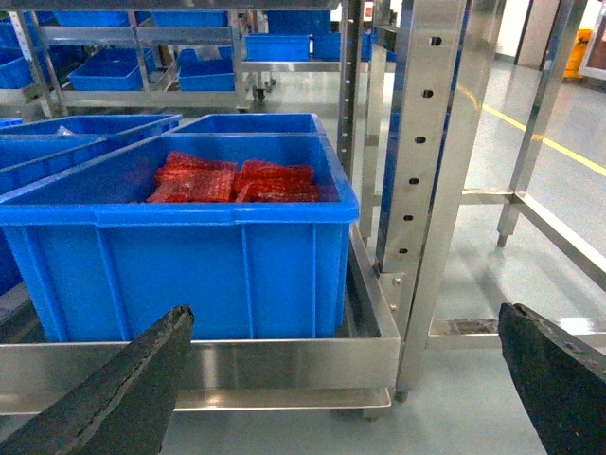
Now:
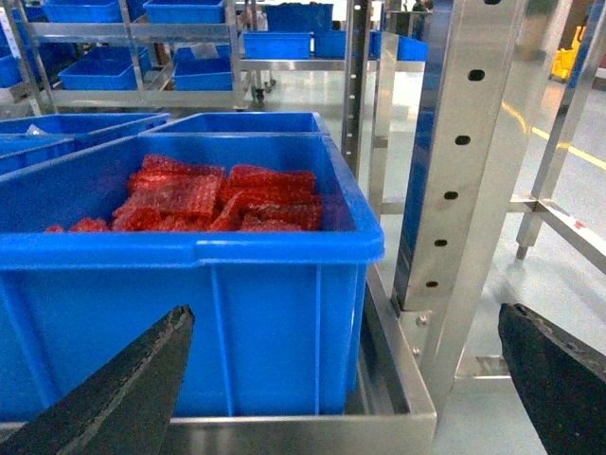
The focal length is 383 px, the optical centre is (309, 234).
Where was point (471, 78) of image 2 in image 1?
[424, 95]
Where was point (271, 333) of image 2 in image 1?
[281, 275]
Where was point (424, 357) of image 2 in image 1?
[400, 312]
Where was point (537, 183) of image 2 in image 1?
[514, 176]
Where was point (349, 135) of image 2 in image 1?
[344, 134]
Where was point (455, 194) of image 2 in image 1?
[417, 180]
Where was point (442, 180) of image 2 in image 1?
[407, 169]
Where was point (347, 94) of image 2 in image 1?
[342, 97]
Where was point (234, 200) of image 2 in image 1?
[246, 189]
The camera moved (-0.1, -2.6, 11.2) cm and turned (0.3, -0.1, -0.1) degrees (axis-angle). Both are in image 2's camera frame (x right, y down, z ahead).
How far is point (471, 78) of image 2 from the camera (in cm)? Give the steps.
In image 1: (424, 95)
Lens distortion: small
Corrected for the turn = (424, 95) rotated by (-0.3, 0.1, 0.1) degrees = (425, 97)
Parallax in x = 425 - 471 = -46 px
Pixels from centre = 425 - 309 = 116 px
Depth = (focal length · move right - pixels from centre · move ahead) / parallax = (383 · (-0.1) - 116 · 11.2) / (-46) = (-38.3 - 1299.2) / (-46) = -1337.5 / (-46) = 29.1 cm
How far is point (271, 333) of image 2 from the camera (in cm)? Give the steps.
In image 1: (281, 275)
Lens distortion: small
Corrected for the turn = (281, 275) rotated by (-0.3, 0.1, 0.1) degrees = (282, 277)
Parallax in y = 277 - 333 = -56 px
Pixels from centre = 277 - 234 = 43 px
Depth = (focal length · move down - pixels from centre · move ahead) / parallax = (383 · (-2.6) - 43 · 11.2) / (-56) = (-995.8 - 481.6) / (-56) = -1477.4 / (-56) = 26.4 cm
